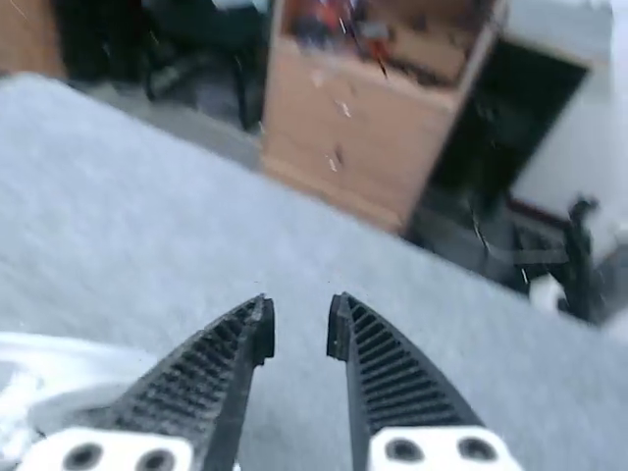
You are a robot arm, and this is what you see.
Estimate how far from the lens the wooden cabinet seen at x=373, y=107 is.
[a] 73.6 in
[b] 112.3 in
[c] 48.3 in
c
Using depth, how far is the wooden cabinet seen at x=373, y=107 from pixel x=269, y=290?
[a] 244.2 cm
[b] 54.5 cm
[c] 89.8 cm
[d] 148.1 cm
c
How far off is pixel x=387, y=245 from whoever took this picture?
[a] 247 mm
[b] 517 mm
b
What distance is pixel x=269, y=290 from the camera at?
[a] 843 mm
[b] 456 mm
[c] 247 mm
b
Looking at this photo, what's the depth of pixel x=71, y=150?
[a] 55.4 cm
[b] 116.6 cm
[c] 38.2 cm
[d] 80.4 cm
a
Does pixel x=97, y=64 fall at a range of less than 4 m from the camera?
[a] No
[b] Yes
b
